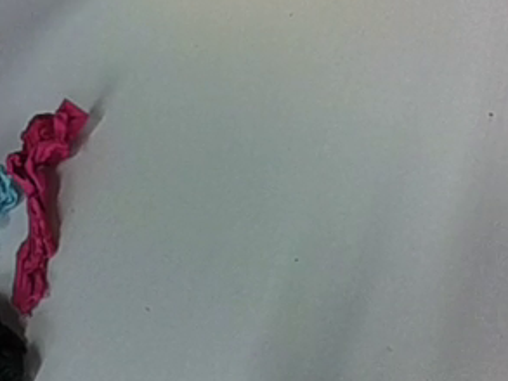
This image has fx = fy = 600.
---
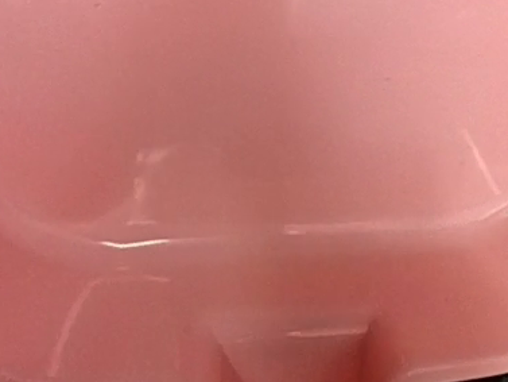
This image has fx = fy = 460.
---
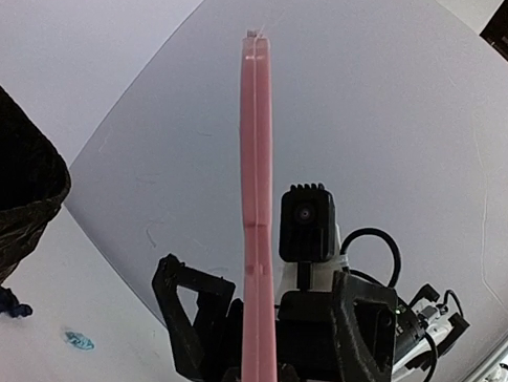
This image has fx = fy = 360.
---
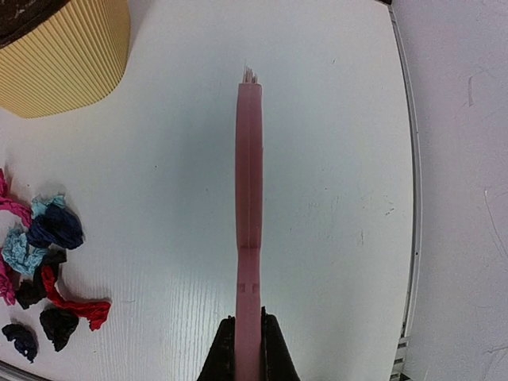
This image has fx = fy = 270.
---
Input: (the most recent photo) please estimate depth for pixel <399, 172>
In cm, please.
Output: 36.0 cm
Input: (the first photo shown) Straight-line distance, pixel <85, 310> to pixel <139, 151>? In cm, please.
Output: 8.8 cm
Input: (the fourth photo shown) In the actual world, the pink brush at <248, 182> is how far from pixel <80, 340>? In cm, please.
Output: 32.9 cm
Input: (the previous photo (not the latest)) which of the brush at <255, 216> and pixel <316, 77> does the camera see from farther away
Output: pixel <316, 77>
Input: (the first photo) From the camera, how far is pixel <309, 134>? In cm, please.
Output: 28.4 cm
